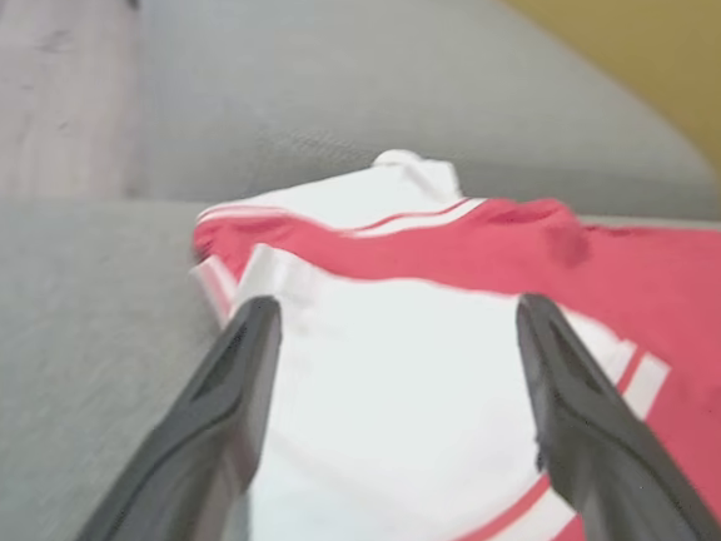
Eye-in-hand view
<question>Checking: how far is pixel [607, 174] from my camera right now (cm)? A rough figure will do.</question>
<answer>55</answer>
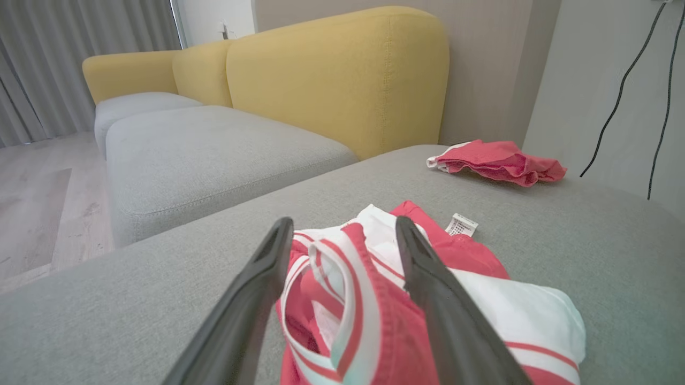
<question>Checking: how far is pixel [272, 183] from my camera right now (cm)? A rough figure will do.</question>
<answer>55</answer>
